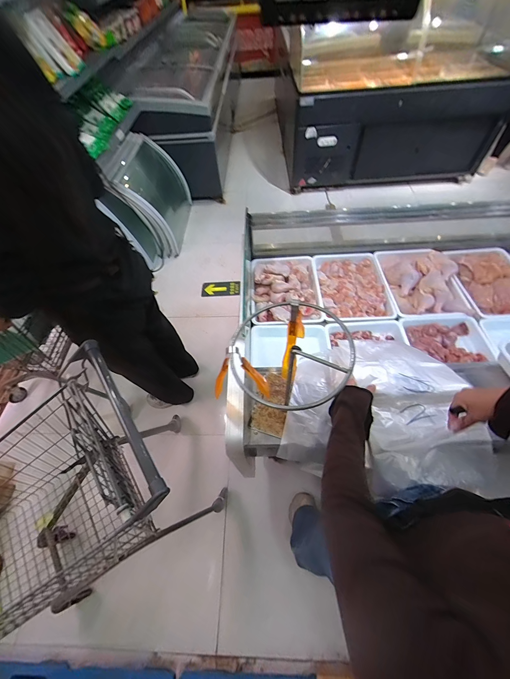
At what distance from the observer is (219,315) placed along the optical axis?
1.878m

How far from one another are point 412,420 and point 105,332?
2.923ft

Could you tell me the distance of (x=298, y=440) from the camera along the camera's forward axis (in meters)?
0.599

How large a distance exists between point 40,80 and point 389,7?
62.9 centimetres

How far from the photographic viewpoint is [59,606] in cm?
100.9

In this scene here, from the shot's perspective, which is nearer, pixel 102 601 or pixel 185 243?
pixel 102 601

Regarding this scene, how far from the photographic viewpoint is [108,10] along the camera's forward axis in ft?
5.700

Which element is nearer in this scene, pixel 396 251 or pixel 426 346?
pixel 426 346

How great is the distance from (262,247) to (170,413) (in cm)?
100.9

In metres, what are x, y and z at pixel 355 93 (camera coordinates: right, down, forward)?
(0.755, -1.854, 2.008)

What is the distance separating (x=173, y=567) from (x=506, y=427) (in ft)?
4.306

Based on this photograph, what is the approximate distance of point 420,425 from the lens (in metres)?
0.583

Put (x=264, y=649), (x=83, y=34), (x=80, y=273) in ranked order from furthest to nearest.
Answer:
(x=83, y=34)
(x=264, y=649)
(x=80, y=273)

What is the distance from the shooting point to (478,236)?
1.278m

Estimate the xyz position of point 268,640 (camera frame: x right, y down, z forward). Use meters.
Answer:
(0.051, 1.163, 1.026)

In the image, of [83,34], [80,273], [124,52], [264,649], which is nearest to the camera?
[80,273]

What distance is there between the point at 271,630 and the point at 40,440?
1.428 m

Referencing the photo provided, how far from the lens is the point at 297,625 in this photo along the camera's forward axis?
1044mm

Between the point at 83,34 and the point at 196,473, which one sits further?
the point at 83,34

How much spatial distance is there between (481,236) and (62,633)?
2.475m

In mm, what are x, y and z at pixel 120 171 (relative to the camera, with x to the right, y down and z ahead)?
(-1053, -1313, 2079)

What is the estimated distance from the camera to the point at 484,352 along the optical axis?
3.294 ft

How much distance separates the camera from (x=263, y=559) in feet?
3.818
